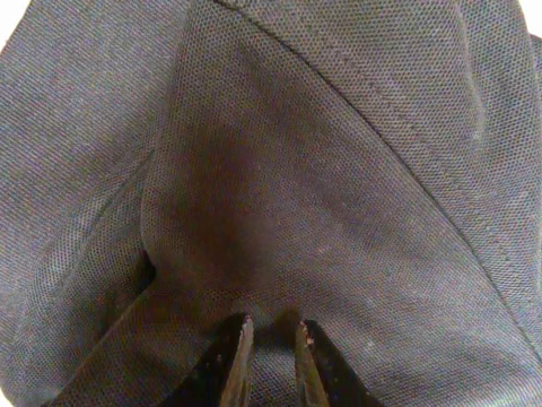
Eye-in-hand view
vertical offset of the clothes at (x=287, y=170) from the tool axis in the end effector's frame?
35 mm up
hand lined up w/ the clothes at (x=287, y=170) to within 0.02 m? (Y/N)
N
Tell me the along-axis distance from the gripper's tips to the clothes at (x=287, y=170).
27 mm
